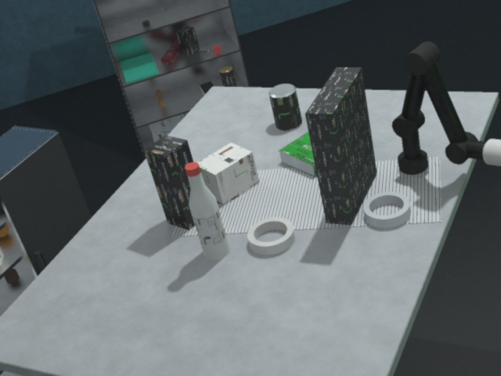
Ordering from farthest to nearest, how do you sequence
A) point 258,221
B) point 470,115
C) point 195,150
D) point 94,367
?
point 195,150 → point 470,115 → point 258,221 → point 94,367

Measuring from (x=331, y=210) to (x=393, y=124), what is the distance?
0.255 metres

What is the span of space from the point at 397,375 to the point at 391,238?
40.35 inches

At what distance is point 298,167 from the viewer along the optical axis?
2.003 m

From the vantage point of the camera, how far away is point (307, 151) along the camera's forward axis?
6.569 ft

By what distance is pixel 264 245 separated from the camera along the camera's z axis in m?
1.739

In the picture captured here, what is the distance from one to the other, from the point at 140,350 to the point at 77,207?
1.474 metres

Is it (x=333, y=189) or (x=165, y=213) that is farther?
(x=165, y=213)

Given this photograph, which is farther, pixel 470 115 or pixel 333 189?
pixel 470 115

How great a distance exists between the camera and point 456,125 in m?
1.754

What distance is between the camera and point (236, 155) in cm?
194.7

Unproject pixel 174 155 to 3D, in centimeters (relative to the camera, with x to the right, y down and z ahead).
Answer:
(-16.9, -7.3, 179.5)

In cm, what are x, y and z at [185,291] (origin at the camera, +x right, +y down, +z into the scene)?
(-13.8, 22.0, 170.7)

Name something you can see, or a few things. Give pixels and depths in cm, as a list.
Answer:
- box (342, 144): 168.5 cm

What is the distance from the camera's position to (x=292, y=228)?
1.770m

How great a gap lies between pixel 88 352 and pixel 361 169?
2.340 feet

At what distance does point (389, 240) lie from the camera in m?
1.706

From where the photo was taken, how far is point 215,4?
380.1 centimetres
